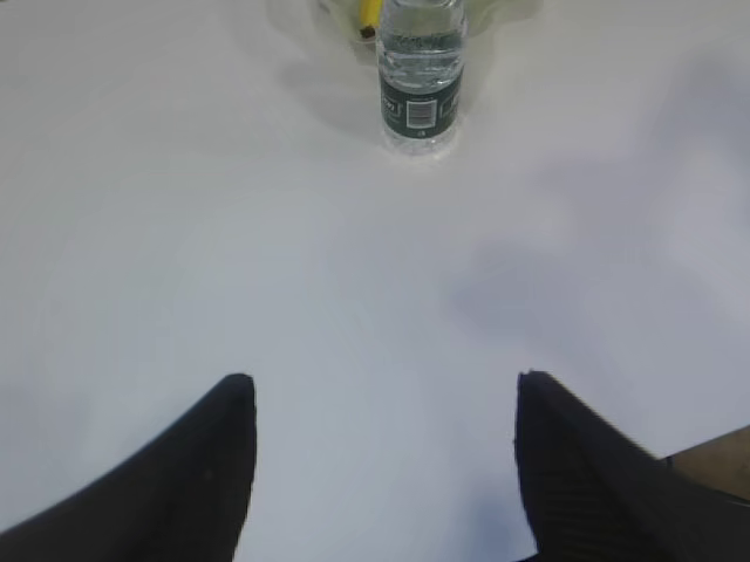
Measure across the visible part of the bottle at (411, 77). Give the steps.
Physical span: about 5.4 cm
Opposite edges: (380, 77), (461, 77)
Apparent span = 461 - 380 = 81 px
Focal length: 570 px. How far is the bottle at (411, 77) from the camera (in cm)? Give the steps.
Depth = focal length * physical span / apparent span = 570 * 5.4 / 81 = 38.0 cm
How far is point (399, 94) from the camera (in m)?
0.392
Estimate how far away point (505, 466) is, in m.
0.373
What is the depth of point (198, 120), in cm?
48.8
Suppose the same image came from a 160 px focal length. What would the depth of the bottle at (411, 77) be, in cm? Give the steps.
Depth = focal length * physical span / apparent span = 160 * 5.4 / 81 = 10.7 cm
